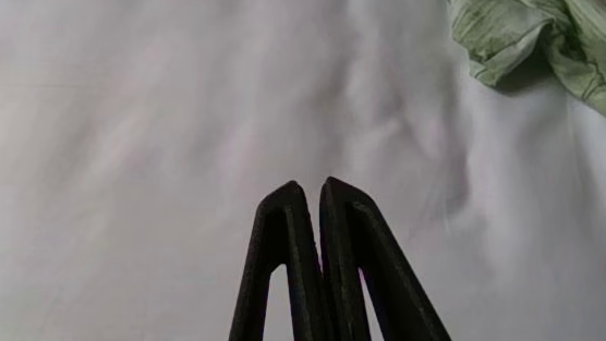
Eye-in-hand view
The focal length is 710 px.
Operator: How far is the point at (254, 130) from where the picture was taken?
Robot: approx. 0.365 metres
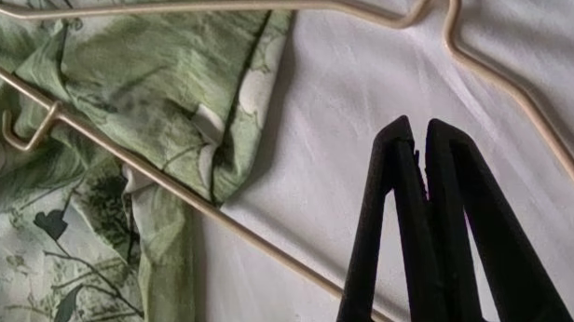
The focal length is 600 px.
Operator: How far is the point at (82, 47) from where the picture was taken?
Robot: approx. 0.273 metres
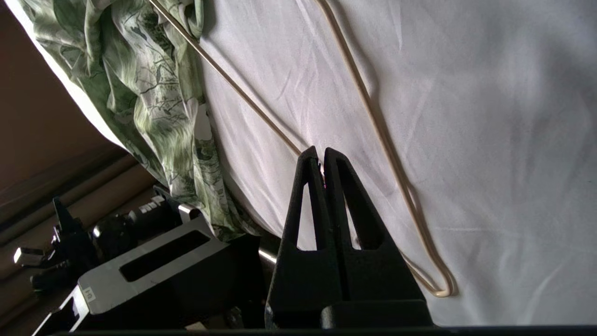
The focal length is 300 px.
Operator: How far is the point at (88, 186) from where the picture was taken?
Robot: approx. 1.254 metres
